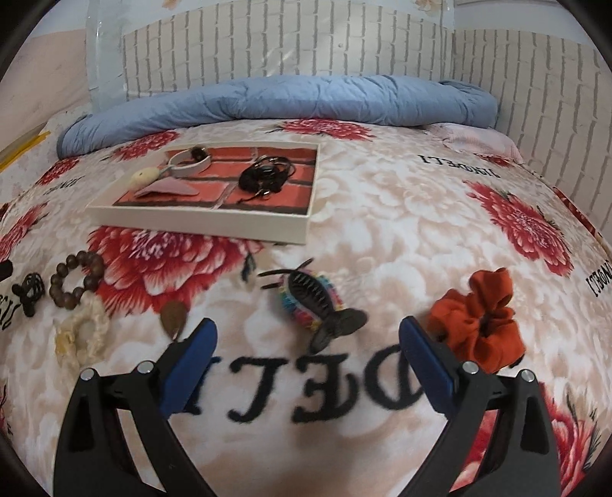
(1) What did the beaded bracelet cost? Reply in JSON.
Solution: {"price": null, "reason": "can't tell from the photo"}
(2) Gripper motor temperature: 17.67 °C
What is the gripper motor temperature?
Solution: 17.67 °C
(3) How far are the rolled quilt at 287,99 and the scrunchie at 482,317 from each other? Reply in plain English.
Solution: Measured point to point, the rolled quilt at 287,99 and the scrunchie at 482,317 are 78.3 cm apart.
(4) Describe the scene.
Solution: A bed with a floral sheet has hair accessories, a beaded bracelet and other small items spread over it. A shallow box with a brick pattern holds a few more items, and a rolled blue quilt lies toward the back. Two gripper fingers with blue pads reach in from the bottom.
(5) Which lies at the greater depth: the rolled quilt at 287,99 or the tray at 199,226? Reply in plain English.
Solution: Measured from the camera, the farther of the rolled quilt at 287,99 and the tray at 199,226 is the rolled quilt.
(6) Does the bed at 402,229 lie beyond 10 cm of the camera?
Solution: yes
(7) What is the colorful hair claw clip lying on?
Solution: It is lying on the floral bed sheet.
